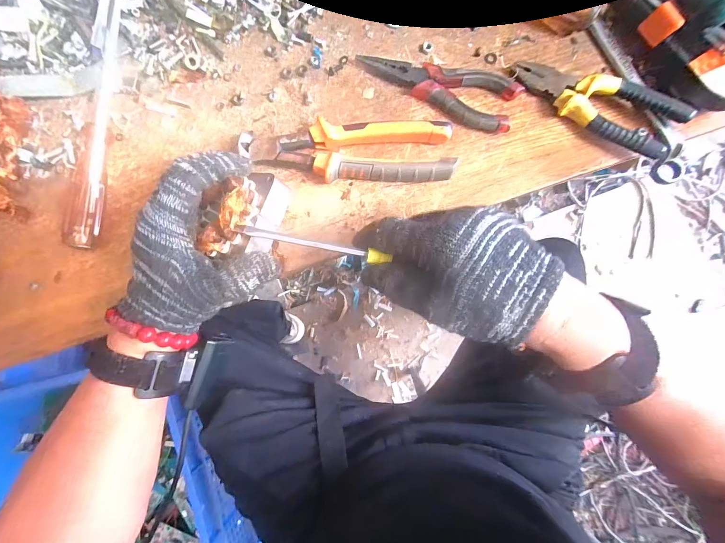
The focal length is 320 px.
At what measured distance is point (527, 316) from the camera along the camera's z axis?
0.617 feet

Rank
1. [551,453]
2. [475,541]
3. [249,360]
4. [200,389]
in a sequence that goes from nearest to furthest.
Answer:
[475,541] < [200,389] < [551,453] < [249,360]

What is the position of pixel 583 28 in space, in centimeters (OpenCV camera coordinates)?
(21.3, -23.3, 31.2)

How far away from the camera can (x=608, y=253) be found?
1.010 meters

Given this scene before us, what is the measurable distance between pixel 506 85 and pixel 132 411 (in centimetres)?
42.1

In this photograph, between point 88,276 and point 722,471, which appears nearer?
point 722,471

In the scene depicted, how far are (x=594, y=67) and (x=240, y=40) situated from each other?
35.3 cm

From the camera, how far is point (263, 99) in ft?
1.049

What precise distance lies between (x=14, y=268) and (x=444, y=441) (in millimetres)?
489

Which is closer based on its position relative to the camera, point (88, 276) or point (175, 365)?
point (175, 365)

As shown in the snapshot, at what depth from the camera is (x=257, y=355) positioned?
0.481 m

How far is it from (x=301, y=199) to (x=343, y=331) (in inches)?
28.07

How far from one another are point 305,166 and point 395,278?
0.146 m

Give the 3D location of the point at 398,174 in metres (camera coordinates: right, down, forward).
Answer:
(0.033, -0.088, 0.294)

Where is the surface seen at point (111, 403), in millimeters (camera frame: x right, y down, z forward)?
(-182, 96, 232)

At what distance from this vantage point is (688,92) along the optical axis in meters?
0.296

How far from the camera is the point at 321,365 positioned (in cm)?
94.8

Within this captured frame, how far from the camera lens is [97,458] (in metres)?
0.225

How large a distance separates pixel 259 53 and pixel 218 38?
0.043 metres

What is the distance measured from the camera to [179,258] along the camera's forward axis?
228 mm

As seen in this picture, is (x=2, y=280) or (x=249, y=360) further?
(x=249, y=360)

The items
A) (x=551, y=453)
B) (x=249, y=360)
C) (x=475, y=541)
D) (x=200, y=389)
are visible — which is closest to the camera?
(x=475, y=541)

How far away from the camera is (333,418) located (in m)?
0.428
